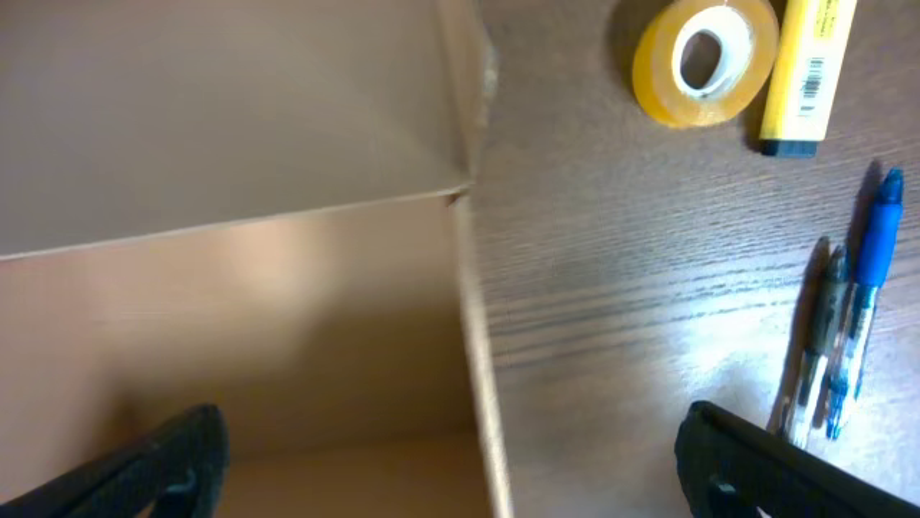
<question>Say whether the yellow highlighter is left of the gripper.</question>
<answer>No</answer>
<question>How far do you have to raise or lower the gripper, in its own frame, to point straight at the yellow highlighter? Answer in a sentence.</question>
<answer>The vertical component of the yellow highlighter's offset from the gripper axis, in the wrist image, is 0.059 metres up.</answer>
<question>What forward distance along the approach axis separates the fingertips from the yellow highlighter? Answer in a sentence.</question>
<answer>The along-axis distance from the fingertips to the yellow highlighter works out to 0.147 metres.</answer>
